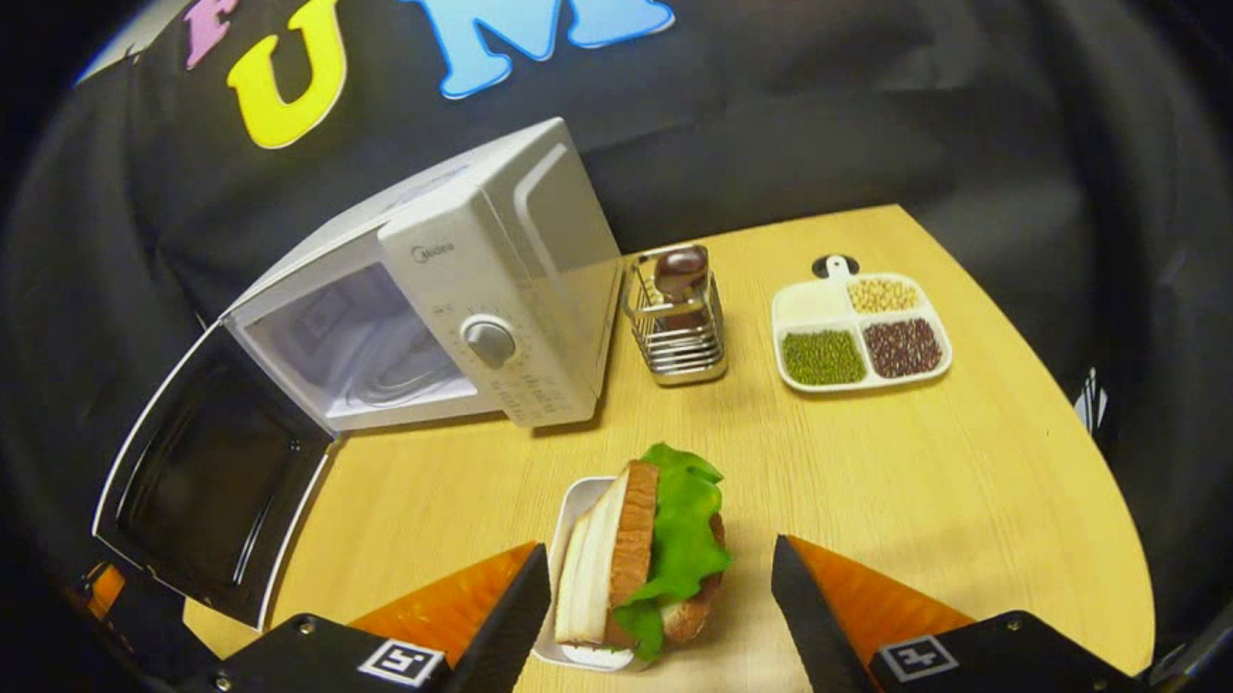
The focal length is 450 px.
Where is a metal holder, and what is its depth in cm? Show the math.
Location: (687, 350)
Edges: (630, 324), (720, 306)
Span in the image = √((720 - 630)² + (324 - 306)²) = 92 px
Actual span ≈ 7.7 cm
Distance from the camera = focal length · actual span / span in the image = 450 · 7.7 / 92 = 37.7 cm
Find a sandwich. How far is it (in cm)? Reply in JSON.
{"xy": [641, 565], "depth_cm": 17.4}
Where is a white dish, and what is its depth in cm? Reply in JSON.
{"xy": [579, 657], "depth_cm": 22.4}
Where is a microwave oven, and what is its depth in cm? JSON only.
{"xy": [428, 315], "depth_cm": 31.3}
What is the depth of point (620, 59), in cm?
46.3
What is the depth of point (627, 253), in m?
0.638
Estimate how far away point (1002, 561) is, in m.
0.204
